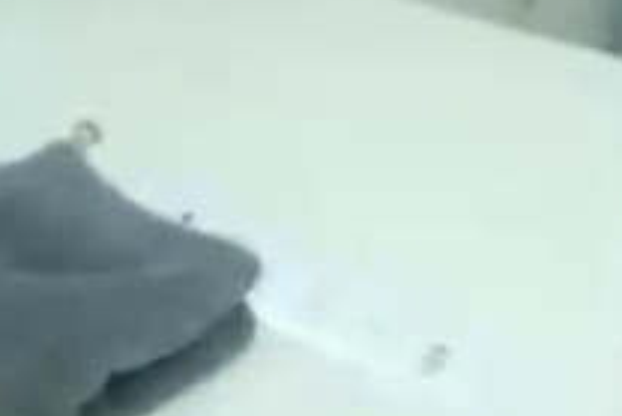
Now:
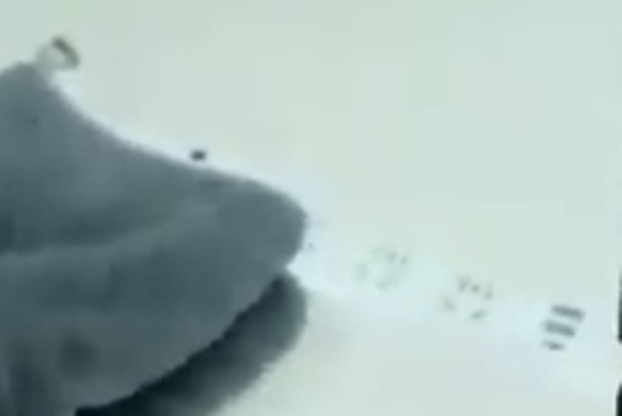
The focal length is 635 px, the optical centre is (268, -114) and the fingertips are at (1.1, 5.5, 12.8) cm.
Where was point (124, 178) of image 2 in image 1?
[120, 224]
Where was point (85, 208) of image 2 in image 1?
[86, 244]
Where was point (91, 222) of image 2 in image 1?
[89, 255]
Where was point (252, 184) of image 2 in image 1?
[227, 241]
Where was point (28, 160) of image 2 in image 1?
[52, 209]
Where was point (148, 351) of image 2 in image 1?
[119, 354]
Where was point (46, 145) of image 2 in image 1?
[69, 199]
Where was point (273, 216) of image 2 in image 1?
[241, 265]
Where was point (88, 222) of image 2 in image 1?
[87, 255]
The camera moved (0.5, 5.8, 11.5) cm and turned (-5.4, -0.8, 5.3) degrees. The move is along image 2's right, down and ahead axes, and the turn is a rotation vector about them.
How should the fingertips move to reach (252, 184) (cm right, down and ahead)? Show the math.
In image 1: (227, 241)
Lens distortion: too large to triangulate
Depth by eye ≈ 23.7 cm
Right of the camera ≈ -0.6 cm
Down from the camera ≈ 12.0 cm
From the fingertips = (right, down, depth) - fingertips = (-0.6, 12.0, 23.7) - (1.1, 5.5, 12.8) = (-1.7, 6.5, 10.9) cm
Would the fingertips close on that exact spot? no
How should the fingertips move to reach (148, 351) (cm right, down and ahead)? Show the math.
In image 1: (119, 354)
Lens distortion: too large to triangulate
Depth by eye ≈ 16.2 cm
Right of the camera ≈ -3.9 cm
Down from the camera ≈ 15.0 cm
From the fingertips = (right, down, depth) - fingertips = (-3.9, 15.0, 16.2) - (1.1, 5.5, 12.8) = (-5.0, 9.5, 3.4) cm
Would the fingertips close on that exact spot? no
